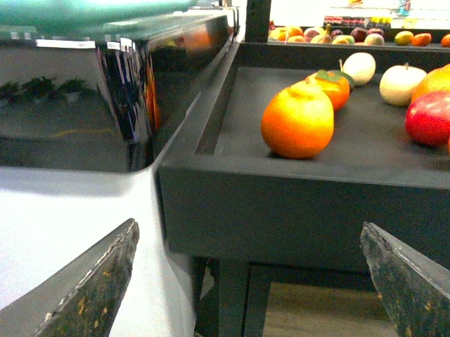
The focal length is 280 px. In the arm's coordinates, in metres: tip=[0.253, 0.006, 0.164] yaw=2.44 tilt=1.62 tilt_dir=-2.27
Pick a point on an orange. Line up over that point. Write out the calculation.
Orange: at (297, 122)
Going straight down, the gripper lands at: (243, 297)
Gap right in the picture ~ 0.071 m
Gap up in the picture ~ 0.212 m
Picture right, in the arm's axes = (cos(yaw), sin(yaw)) = (cos(2.44), sin(2.44)) = (-0.764, 0.645)
Picture up, in the arm's axes = (-sin(yaw), cos(yaw)) = (-0.645, -0.764)
Move = gap right * picture right + gap up * picture up = 0.071 * (-0.764, 0.645) + 0.212 * (-0.645, -0.764) = (-0.191, -0.116) m
Goal = tip + move = (0.253, 0.006) + (-0.191, -0.116) = (0.062, -0.110) m
Length of the move = sqrt((-0.191)**2 + (-0.116)**2) = 0.223 m
Already lined up (within 0.02 m)? 0.223 >= 0.02, so no
